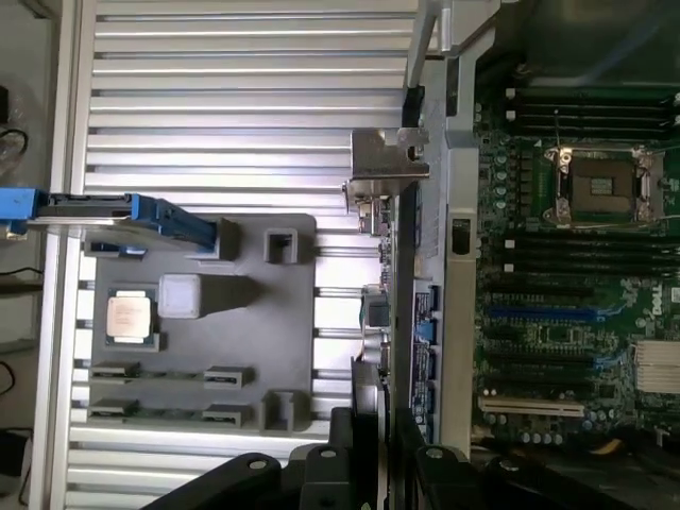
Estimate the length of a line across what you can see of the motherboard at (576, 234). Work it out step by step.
Physical span: about 31.2 cm
Edge pixels: (576, 89), (576, 442)
Span in the image = 442 - 89 = 353 px
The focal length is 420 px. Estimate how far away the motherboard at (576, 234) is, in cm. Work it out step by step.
Distance = focal length * physical span / span in the image = 420 * 31.2 / 353 = 37.1 cm
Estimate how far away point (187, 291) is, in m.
0.258
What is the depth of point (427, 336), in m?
0.261
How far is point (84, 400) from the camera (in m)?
0.409
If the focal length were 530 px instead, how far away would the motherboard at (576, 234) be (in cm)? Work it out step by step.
Distance = focal length * physical span / span in the image = 530 * 31.2 / 353 = 46.8 cm
